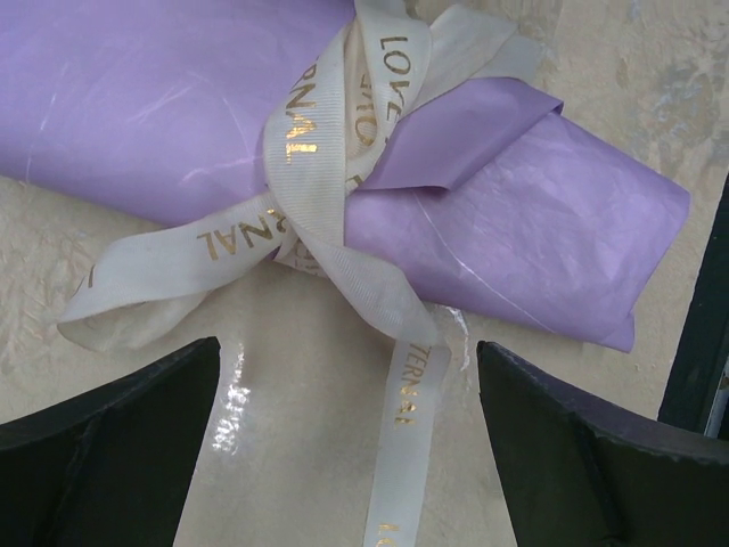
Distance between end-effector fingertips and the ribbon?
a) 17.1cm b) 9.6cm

b) 9.6cm

